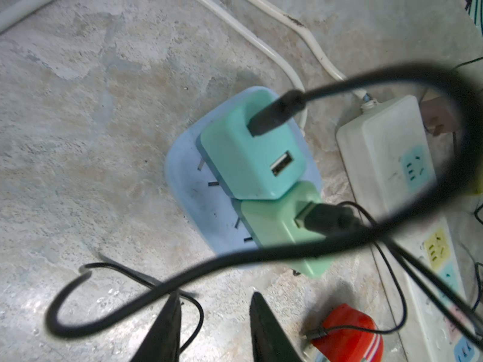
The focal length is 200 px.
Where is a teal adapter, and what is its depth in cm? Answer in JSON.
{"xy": [258, 166], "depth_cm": 8.3}
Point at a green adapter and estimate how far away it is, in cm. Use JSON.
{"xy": [268, 216], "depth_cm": 9.2}
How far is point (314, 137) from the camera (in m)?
0.187
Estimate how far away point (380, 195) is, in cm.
17.8
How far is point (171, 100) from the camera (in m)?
0.144
